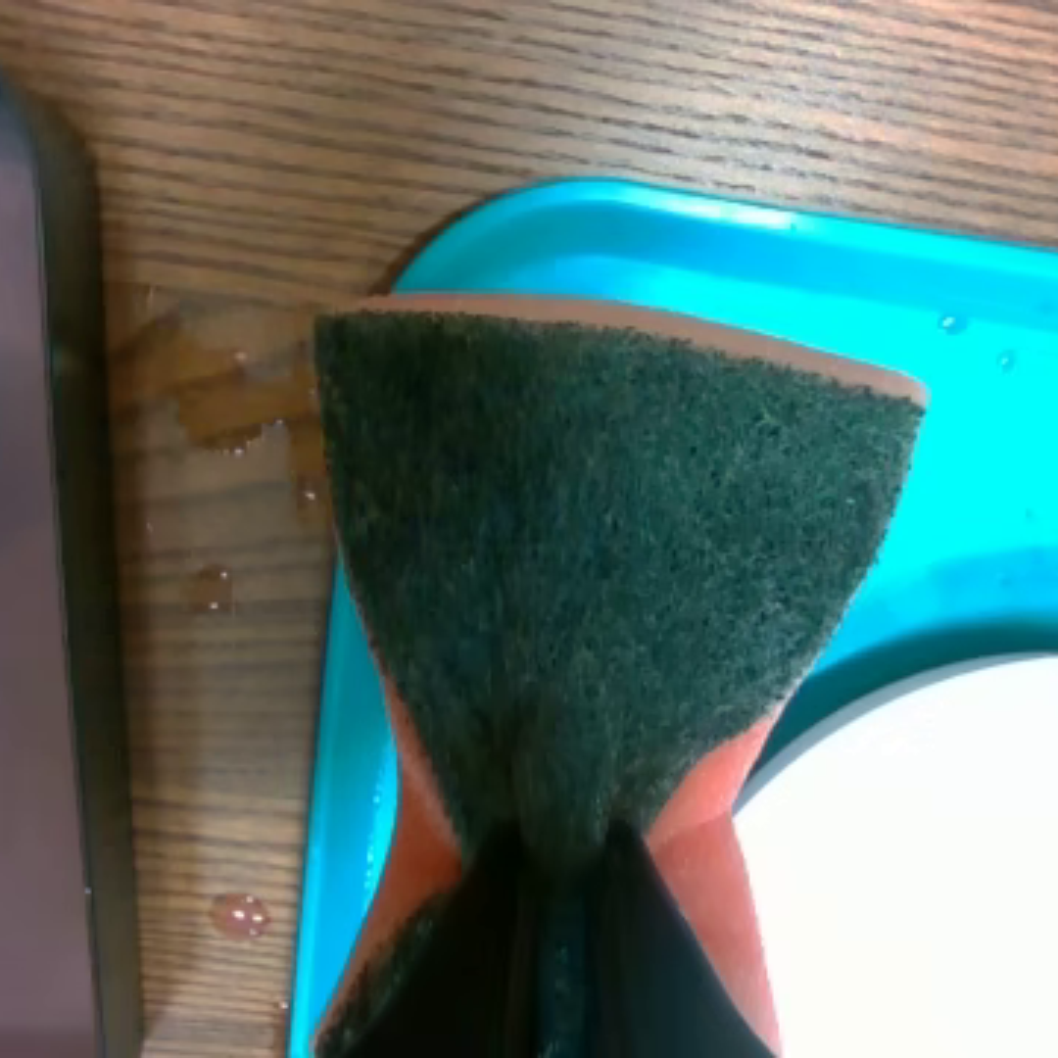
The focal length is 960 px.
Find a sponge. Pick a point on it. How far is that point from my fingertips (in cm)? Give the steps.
Where the fingertips would meet: pixel (550, 869), depth: about 9.5 cm
Sponge: pixel (618, 468), depth: about 9.0 cm
Forward = object depth - fingertip depth = 9.0 - 9.5 = -0.5 cm
Right of the fingertips: about 0.6 cm
Down from the fingertips: about -4.0 cm
Straight-line distance = sqrt(forward^2 + right^2 + down^2) = sqrt((-0.5)^2 + 0.6^2 + (-4.0)^2) = 4.1 cm
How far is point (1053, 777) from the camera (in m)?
0.247
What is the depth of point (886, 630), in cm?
23.3
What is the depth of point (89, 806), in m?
0.200
